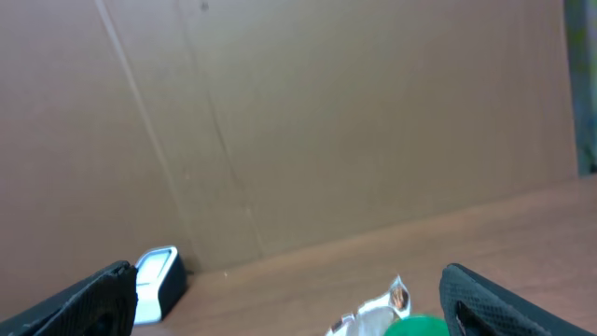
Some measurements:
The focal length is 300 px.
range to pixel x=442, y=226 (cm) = 56.0
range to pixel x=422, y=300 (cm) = 40.1
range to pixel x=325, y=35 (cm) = 55.0
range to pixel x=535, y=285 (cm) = 36.7
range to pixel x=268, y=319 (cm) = 45.7
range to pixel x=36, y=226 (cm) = 69.5
